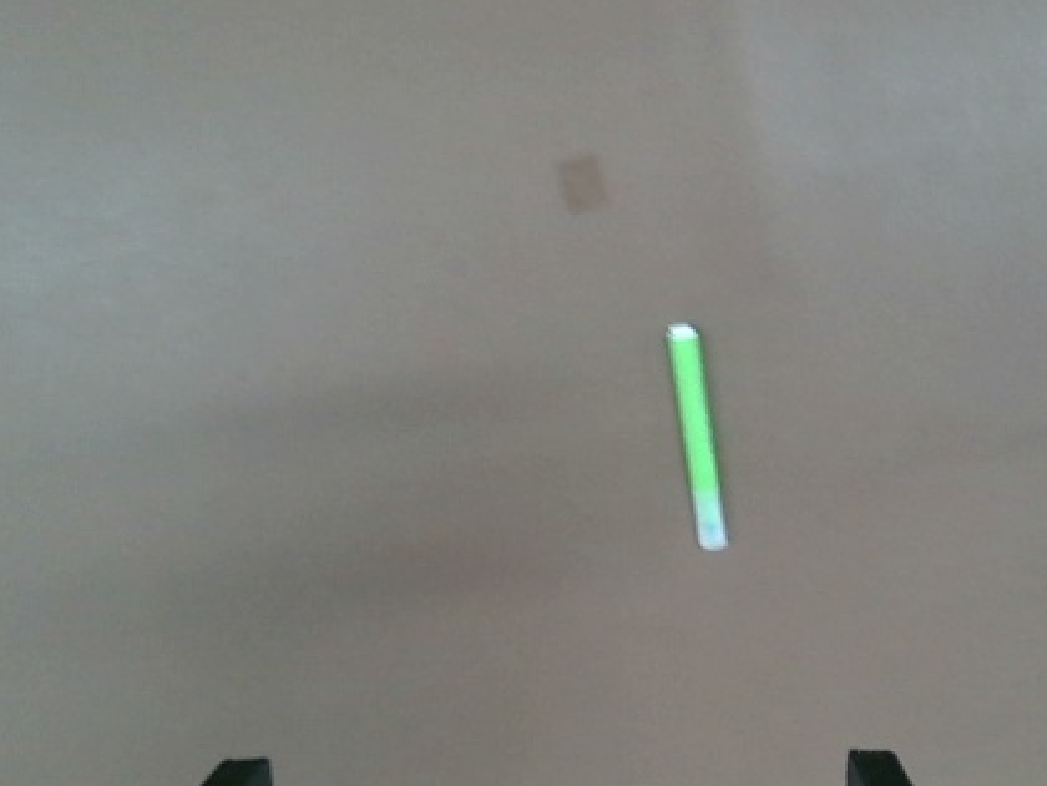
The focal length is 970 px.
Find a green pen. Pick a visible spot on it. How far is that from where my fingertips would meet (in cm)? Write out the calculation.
Where the fingertips would meet: at (565, 770), depth ~ 16.4 cm
Green pen: at (696, 437), depth ~ 56.8 cm
Ahead = object depth - fingertip depth = 56.8 - 16.4 = 40.4 cm
Right of the fingertips ~ 5.2 cm
Down from the fingertips ~ -4.3 cm
Straight-line distance = sqrt(ahead**2 + right**2 + down**2) = sqrt(40.4**2 + 5.2**2 + (-4.3)**2) = 41.0 cm
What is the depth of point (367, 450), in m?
0.586
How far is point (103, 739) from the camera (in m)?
0.634
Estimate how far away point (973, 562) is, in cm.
57.3
